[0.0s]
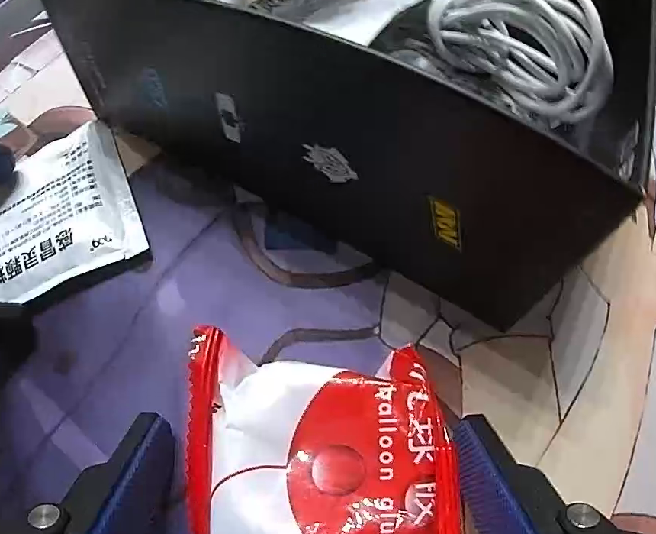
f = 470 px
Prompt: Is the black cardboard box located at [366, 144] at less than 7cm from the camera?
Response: no

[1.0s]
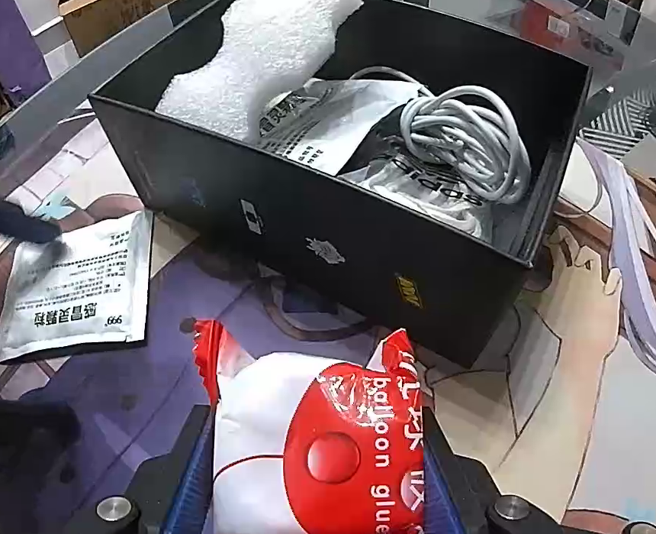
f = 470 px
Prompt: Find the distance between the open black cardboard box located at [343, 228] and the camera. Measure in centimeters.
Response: 14.6

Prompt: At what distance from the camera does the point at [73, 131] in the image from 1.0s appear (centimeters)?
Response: 26.9

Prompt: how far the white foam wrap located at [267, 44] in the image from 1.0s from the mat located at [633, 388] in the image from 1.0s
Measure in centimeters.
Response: 20.1

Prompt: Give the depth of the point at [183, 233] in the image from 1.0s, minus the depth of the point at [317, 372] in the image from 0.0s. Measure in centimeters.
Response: 10.2

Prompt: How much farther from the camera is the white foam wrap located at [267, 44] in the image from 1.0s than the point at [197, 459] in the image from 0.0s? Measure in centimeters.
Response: 5.6

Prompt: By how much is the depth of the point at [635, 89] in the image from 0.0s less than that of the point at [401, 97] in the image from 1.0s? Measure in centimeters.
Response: 8.2

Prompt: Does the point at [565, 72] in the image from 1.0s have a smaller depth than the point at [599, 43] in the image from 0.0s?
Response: no

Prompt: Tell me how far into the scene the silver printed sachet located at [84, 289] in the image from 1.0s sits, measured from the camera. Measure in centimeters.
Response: 19.8

